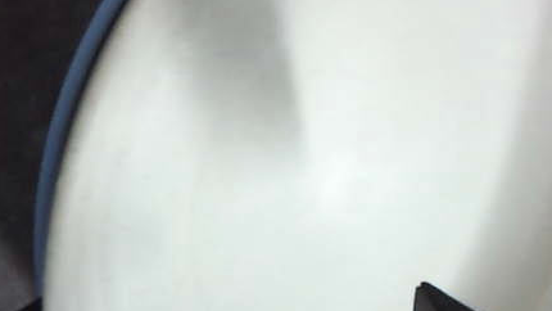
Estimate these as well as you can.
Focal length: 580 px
If this photo were placed immediately to the left of another photo, would the blue plate at pixel (72, 85) be closer to the join than to this photo's outer edge?
(A) no (B) yes
(A)

Would the blue plate at pixel (72, 85) mostly fit inside a crop of the image's right half?
(A) yes (B) no
(B)

